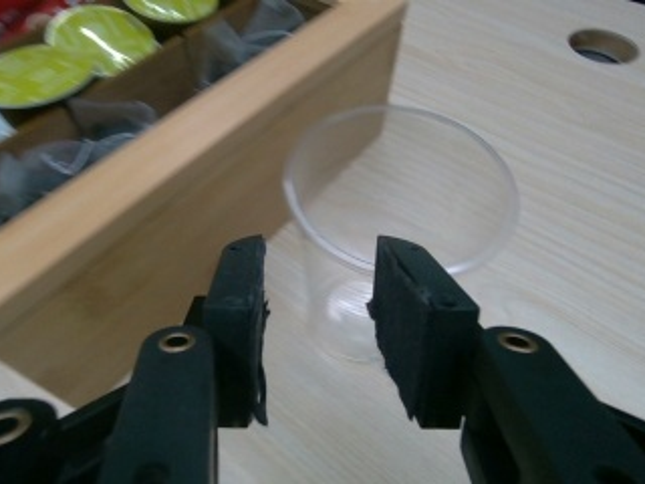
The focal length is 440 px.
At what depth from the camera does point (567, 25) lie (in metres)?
0.38

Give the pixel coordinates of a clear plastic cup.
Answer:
[400, 190]

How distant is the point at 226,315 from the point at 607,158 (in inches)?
11.61

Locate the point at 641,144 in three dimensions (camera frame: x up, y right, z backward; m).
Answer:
(0.062, 0.202, -0.297)

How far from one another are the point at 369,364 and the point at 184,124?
12.9 centimetres

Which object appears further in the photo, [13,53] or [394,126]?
[13,53]

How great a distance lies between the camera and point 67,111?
7.16 inches

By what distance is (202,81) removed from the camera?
23.6 centimetres

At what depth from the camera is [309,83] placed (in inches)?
7.30

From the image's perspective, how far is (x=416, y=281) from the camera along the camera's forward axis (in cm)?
8.3

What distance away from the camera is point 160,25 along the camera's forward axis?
232mm

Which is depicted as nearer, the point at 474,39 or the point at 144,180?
the point at 144,180

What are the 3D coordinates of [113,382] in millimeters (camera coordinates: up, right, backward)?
(-61, -91, -184)

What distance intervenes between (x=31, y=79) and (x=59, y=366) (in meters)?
0.12

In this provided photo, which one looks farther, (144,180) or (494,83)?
(494,83)

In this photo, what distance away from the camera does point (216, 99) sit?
0.549 feet

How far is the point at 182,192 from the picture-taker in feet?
0.51

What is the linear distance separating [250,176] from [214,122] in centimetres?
3.3
